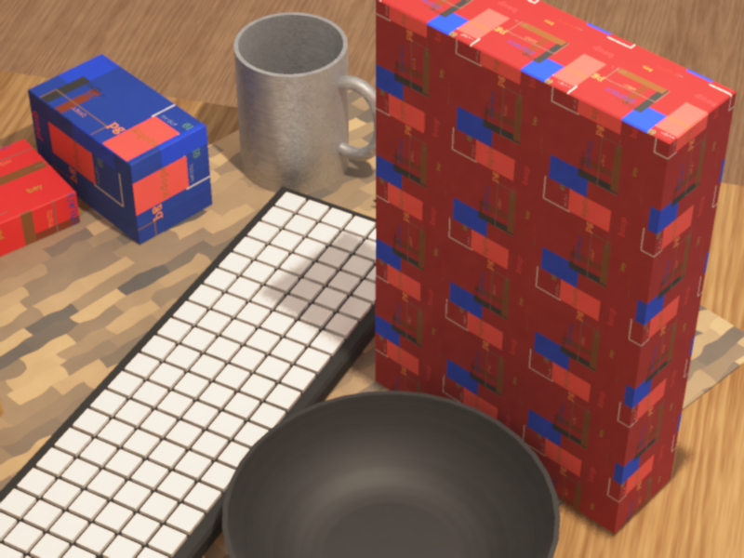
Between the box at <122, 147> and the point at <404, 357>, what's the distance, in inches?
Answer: Roughly 10.3 inches.
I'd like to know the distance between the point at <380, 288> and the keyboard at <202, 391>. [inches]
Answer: Approximately 5.3 inches.
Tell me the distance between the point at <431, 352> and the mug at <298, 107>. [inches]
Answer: Close to 9.6 inches.
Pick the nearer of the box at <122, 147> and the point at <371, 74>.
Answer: The box at <122, 147> is in front.
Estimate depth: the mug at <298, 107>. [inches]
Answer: Roughly 48.5 inches from the viewpoint.
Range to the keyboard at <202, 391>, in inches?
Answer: Approximately 43.8 inches.
